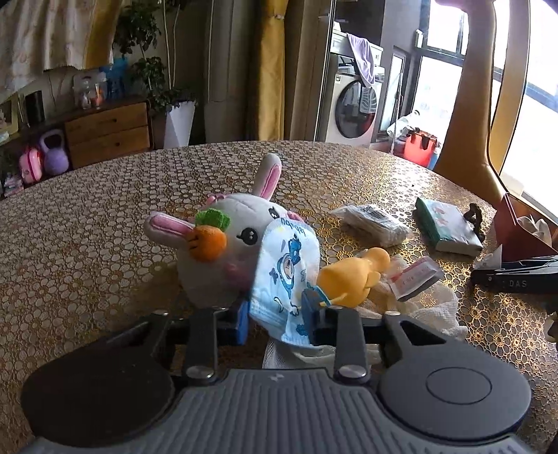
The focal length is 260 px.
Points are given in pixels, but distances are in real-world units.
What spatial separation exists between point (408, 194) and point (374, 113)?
178.8 cm

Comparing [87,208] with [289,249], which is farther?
[87,208]

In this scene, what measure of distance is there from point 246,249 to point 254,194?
0.06m

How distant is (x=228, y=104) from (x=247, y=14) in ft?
1.99

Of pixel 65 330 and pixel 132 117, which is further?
pixel 132 117

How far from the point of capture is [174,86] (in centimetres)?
139.3

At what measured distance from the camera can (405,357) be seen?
0.06 meters

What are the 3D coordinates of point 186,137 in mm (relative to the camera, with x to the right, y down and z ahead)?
(-582, -616, 1549)

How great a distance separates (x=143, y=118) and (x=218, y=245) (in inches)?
57.90

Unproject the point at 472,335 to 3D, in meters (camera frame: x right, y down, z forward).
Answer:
(0.202, 0.106, 0.195)

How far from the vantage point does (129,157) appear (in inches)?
18.60

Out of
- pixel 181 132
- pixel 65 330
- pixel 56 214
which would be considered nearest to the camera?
pixel 65 330

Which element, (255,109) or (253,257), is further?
(255,109)

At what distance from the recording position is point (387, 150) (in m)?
2.33

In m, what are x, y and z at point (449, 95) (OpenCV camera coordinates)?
(1.732, -1.361, 1.901)

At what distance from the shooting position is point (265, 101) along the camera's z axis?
4.559ft

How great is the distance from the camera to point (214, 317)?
9.0 centimetres

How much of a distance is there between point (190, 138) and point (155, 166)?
1417mm

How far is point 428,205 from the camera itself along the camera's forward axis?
1.174ft

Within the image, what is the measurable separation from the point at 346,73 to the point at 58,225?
1804mm

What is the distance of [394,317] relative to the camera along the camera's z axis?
0.286 feet

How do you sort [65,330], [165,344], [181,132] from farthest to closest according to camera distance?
[181,132], [65,330], [165,344]

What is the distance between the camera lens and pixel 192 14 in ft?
3.74
